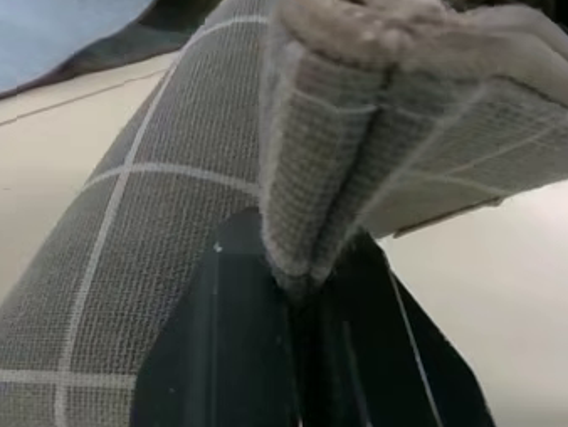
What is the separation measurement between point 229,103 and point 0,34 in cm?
32.7

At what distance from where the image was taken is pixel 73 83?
36.2 cm

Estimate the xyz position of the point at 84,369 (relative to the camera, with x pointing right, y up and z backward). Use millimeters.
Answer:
(-29, -23, -95)

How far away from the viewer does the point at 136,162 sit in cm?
11.7

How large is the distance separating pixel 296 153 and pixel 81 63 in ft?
1.141

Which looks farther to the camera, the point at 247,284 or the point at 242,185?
the point at 242,185

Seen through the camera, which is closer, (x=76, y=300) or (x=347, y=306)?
(x=347, y=306)

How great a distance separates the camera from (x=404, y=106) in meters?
0.059

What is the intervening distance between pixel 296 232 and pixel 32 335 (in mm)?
56

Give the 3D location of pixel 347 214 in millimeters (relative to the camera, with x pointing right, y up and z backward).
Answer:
(6, 0, -67)

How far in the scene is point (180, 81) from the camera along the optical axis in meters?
0.130

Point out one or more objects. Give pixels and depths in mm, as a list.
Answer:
- grey plaid pouch (200, 221): 107 mm

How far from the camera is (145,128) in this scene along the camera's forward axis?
125 millimetres

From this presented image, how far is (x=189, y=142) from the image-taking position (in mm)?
118

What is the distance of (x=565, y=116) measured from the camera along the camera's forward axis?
0.241ft

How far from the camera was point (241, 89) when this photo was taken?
12.0 cm

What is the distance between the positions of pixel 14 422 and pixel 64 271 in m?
0.025
